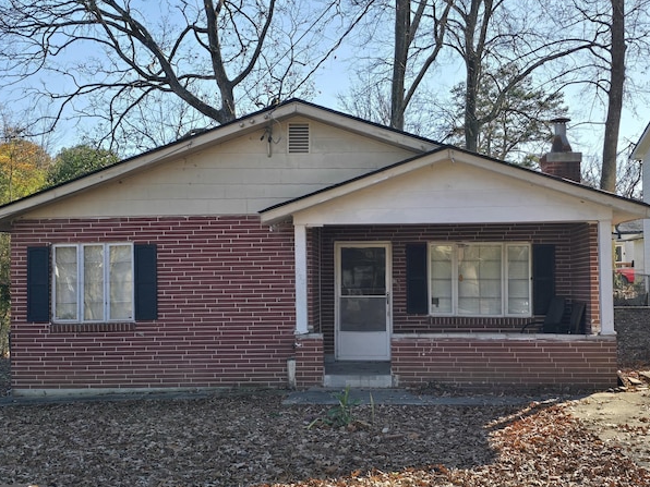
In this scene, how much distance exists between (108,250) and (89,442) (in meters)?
4.01

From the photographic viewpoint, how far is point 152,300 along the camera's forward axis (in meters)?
10.9

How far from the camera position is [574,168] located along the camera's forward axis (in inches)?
463

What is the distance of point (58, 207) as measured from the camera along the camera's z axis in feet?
36.2

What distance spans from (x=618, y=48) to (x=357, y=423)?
18.6 m

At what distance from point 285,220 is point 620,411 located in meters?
5.55

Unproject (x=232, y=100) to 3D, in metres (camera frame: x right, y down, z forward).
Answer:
(-3.08, -4.77, 22.60)

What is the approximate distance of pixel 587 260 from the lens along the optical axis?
10545mm

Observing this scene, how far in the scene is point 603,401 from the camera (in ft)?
30.6

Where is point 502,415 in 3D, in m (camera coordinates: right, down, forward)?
(2.26, 2.20, 8.63)

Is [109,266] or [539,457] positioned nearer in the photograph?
[539,457]

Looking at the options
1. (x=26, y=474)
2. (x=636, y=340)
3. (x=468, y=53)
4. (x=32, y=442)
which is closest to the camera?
(x=26, y=474)

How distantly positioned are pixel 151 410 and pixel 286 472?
12.2 ft

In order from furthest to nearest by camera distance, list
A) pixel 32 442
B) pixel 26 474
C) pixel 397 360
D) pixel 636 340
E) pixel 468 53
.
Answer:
pixel 468 53 → pixel 636 340 → pixel 397 360 → pixel 32 442 → pixel 26 474

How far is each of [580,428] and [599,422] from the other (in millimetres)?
479

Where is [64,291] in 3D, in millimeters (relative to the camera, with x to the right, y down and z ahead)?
(-4264, 787, 11040)

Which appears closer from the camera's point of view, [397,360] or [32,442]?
[32,442]

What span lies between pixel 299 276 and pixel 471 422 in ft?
11.5

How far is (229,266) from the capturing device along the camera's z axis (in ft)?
36.0

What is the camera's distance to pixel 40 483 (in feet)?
20.4

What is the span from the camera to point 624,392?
990 cm

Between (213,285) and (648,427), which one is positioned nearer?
(648,427)

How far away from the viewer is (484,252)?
476 inches
